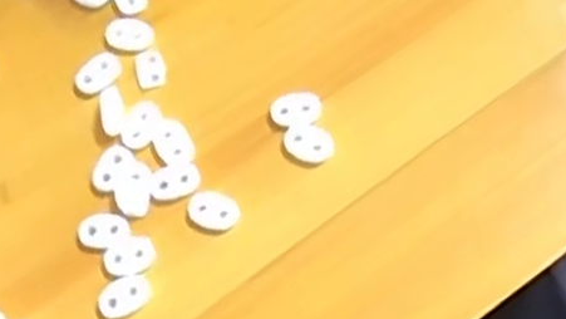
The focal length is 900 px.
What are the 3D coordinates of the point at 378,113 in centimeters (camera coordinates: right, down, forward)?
(4.7, -2.2, 44.1)

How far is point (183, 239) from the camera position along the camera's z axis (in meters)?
0.414

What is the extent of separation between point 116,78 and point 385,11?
0.139 meters

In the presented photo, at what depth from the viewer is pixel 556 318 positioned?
425 mm

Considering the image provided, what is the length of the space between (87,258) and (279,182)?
94mm

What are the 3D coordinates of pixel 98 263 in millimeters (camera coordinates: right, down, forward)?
(-84, 47, 415)

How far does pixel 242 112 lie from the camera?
17.10 inches

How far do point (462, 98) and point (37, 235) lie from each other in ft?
0.705

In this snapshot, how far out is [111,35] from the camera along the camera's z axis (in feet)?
1.482

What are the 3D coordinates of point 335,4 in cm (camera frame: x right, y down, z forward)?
(2.7, -7.9, 45.8)

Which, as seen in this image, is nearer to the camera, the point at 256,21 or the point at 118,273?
the point at 118,273

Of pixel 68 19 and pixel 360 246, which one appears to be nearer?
pixel 360 246

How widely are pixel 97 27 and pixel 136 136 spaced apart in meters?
0.067

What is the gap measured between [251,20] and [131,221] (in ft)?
0.385

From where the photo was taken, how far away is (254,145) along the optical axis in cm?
42.8

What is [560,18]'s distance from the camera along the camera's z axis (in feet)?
1.481

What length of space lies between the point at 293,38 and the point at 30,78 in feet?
0.433

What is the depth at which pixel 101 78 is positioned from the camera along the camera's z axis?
443mm

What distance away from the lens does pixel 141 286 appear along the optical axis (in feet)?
1.343

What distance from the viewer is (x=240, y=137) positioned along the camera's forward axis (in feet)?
1.411
